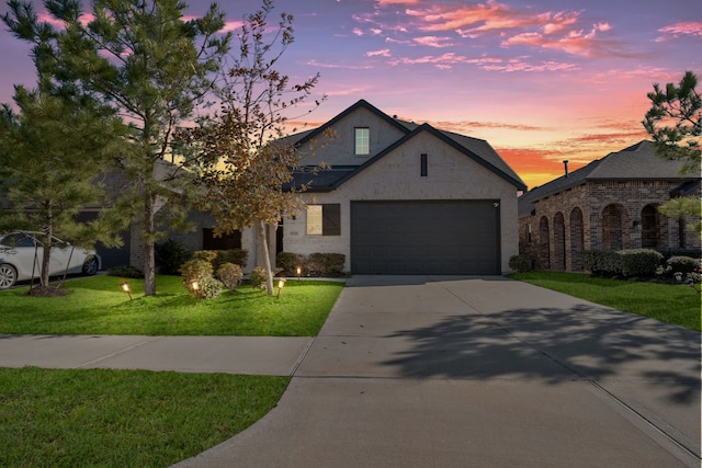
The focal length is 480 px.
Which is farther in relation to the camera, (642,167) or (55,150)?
(642,167)

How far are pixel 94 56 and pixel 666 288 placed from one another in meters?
15.7

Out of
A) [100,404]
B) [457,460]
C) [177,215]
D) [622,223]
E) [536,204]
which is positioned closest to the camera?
[457,460]

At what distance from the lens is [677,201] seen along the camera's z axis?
11.2m

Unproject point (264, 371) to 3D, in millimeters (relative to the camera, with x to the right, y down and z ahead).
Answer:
(-997, 1587, 5520)

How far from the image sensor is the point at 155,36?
451 inches

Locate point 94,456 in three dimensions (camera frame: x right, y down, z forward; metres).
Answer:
(-1.86, 1.62, 3.46)

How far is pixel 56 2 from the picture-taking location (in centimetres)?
1077

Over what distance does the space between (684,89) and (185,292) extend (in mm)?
13862

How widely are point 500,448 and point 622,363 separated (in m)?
3.17

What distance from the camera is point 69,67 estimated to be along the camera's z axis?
10766 millimetres

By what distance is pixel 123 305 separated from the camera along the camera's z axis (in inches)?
432

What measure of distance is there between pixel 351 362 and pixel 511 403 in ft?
6.88

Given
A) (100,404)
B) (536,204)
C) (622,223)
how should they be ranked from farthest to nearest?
(536,204), (622,223), (100,404)

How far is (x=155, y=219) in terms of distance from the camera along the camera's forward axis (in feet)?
44.9

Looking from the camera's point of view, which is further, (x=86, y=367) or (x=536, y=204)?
(x=536, y=204)

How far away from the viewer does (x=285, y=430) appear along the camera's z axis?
3.92 m

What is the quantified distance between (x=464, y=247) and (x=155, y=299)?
11.6 metres

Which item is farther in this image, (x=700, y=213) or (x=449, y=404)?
(x=700, y=213)

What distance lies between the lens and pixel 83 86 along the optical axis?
11.2m

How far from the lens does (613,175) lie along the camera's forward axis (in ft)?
61.9

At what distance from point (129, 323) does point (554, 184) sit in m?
21.9

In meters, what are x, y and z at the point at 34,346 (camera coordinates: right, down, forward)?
(-4.64, 1.66, 6.98)
